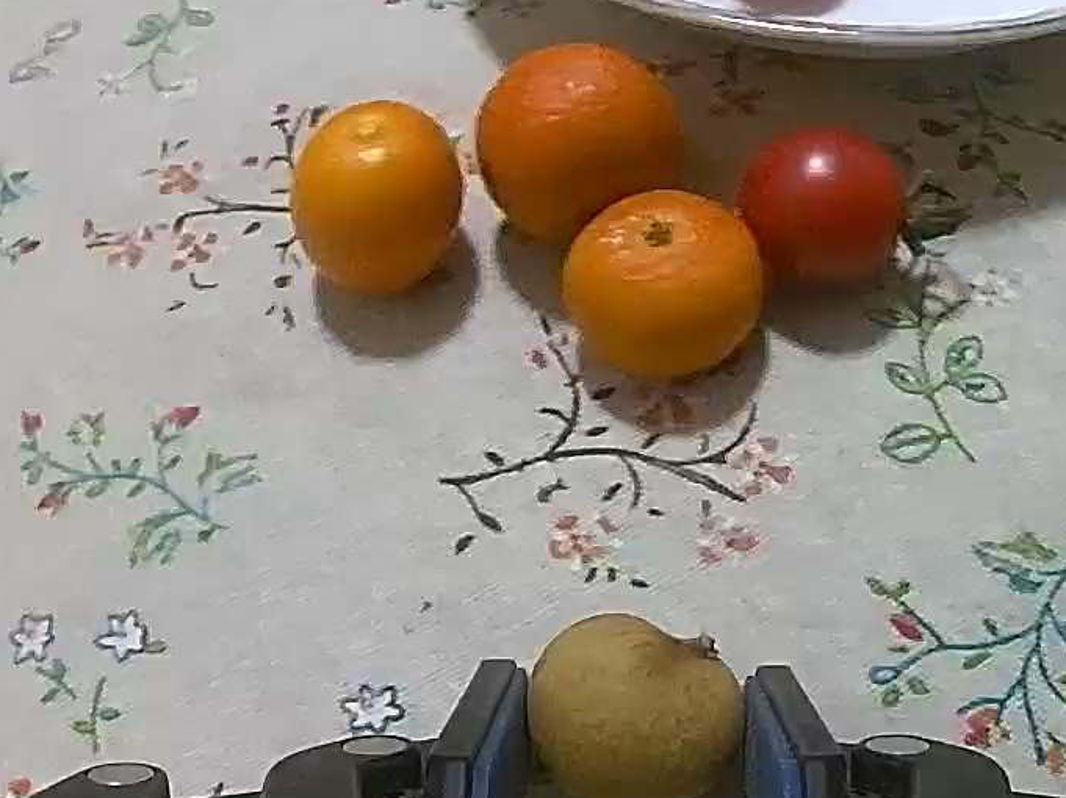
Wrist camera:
### Starting at the red tomato seen at (819,201) and applying the offset to the tan longan twice, on which side of the tan longan do you land, right or left?
left

### Packing a shelf left to right in the order shown in the photo, does the red tomato seen at (819,201) go in before or after the tan longan?
after

### If this image were a map with north pointing down, which of the red tomato seen at (819,201) or the tan longan would lie further north?
the tan longan

